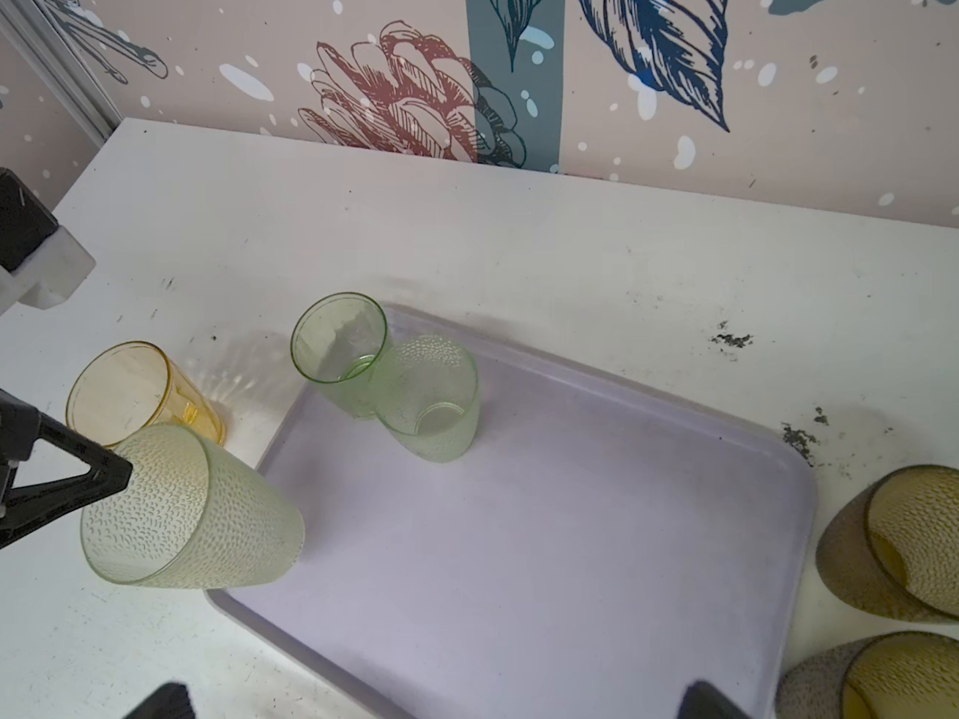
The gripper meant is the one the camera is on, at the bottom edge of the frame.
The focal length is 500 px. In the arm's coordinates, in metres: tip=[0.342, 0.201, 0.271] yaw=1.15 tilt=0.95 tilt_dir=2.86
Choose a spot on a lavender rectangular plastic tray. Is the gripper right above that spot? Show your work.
Lavender rectangular plastic tray: at (518, 591)
Going straight down, the gripper lands at: (510, 694)
Offset right in the picture ≈ 0.010 m
Offset up in the picture ≈ 0.058 m
Picture right, in the arm's axes = (cos(yaw), sin(yaw)) = (cos(1.15), sin(1.15)) = (0.408, 0.913)
Picture up, in the arm's axes = (-sin(yaw), cos(yaw)) = (-0.913, 0.408)
Move = offset right · picture right + offset up · picture up = 0.010 · (0.408, 0.913) + 0.058 · (-0.913, 0.408) = (-0.049, 0.033) m
Goal = tip + move = (0.342, 0.201) + (-0.049, 0.033) = (0.293, 0.234) m
Length of the move = √((-0.049)² + 0.033²) = 0.059 m
Lined up (within 0.02 m)? 0.059 ≥ 0.02, so no
